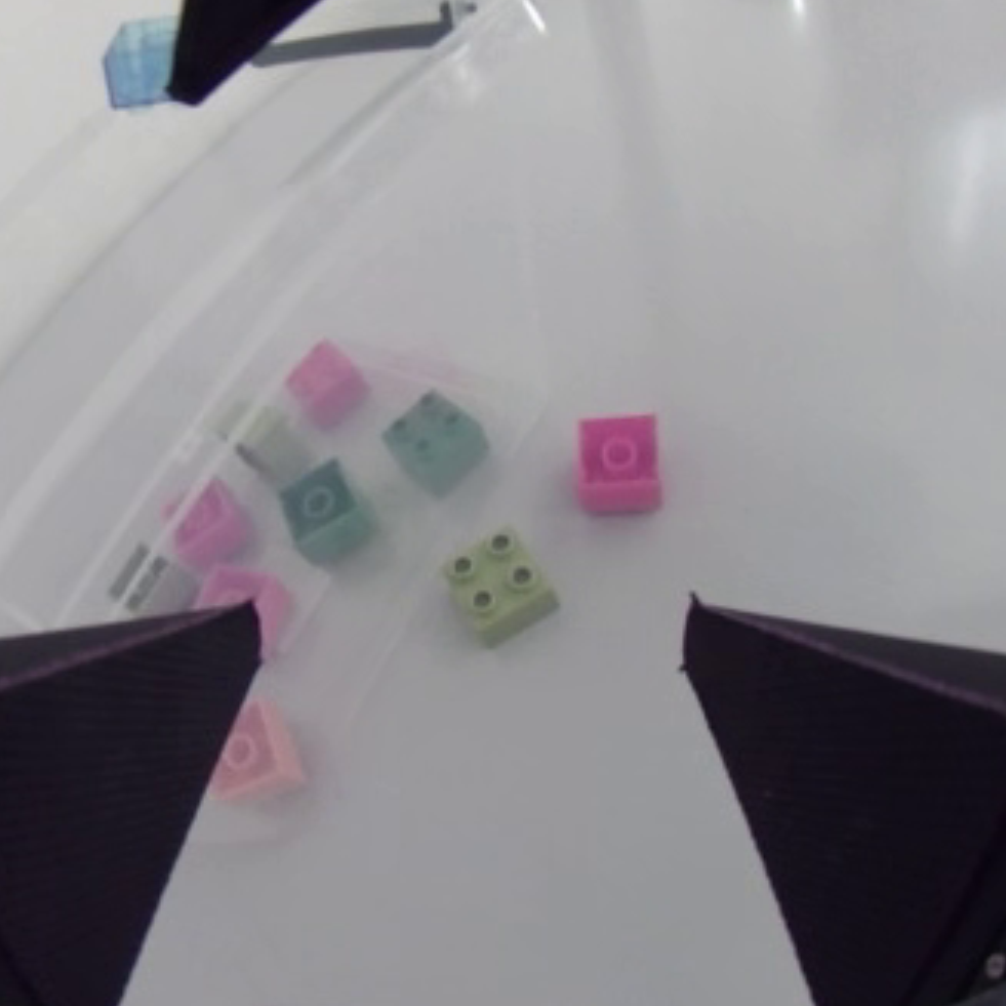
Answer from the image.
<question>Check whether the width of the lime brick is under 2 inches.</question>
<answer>yes</answer>
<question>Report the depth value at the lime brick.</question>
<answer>10 inches</answer>
